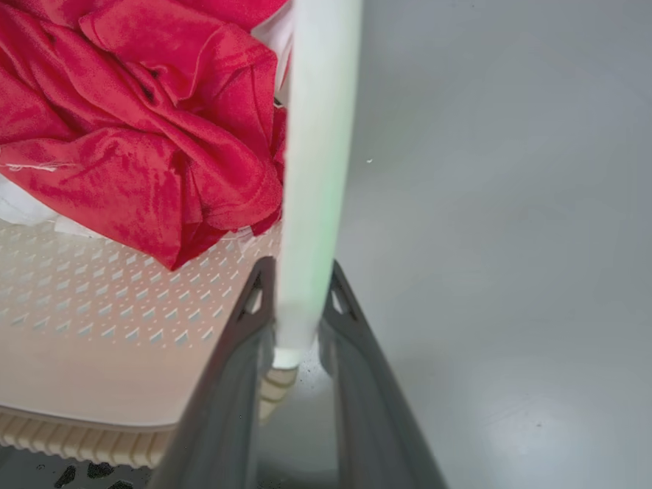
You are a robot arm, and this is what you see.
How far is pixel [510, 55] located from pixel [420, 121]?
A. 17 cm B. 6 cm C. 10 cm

B. 6 cm

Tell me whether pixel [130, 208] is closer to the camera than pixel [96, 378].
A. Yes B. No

B. No

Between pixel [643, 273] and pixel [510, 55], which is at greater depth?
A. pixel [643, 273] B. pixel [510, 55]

A. pixel [643, 273]

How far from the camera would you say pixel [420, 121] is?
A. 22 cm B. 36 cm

A. 22 cm

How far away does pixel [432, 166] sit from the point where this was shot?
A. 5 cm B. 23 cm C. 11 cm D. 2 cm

B. 23 cm

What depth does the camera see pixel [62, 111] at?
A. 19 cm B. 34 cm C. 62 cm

A. 19 cm

